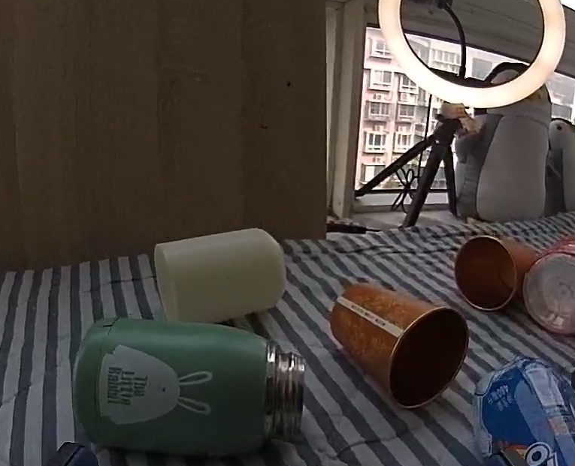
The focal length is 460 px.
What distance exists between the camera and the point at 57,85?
1.509 ft

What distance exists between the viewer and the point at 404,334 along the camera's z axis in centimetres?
26.6

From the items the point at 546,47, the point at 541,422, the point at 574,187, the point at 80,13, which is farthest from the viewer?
the point at 574,187

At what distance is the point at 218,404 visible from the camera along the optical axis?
0.710 feet

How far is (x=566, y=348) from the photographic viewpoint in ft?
1.177

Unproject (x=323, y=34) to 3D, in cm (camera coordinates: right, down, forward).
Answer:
(4.5, -25.9, 55.9)

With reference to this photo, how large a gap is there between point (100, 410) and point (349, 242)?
15.79 inches

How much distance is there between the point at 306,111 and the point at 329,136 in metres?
0.115

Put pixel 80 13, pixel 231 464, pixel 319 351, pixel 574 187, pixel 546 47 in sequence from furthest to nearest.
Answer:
pixel 574 187
pixel 546 47
pixel 80 13
pixel 319 351
pixel 231 464

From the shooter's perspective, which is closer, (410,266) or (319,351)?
(319,351)

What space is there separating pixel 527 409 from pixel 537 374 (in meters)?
0.027

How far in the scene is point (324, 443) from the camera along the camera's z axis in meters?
0.254

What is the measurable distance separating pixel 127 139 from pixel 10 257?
0.640 feet

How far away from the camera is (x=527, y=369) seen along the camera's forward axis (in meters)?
0.223

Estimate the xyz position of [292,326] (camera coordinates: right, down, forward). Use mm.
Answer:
(4, 78, 381)

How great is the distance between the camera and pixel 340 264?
50.5 centimetres

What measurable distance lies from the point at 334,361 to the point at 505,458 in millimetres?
250

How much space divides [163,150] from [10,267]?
0.748 feet

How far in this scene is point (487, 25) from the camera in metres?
0.667

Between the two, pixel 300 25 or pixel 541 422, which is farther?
pixel 300 25

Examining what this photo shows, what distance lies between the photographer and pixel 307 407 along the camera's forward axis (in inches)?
11.25

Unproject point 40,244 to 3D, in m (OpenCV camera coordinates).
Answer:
(-0.288, 0.004, 0.486)

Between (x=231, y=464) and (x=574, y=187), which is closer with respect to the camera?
(x=231, y=464)
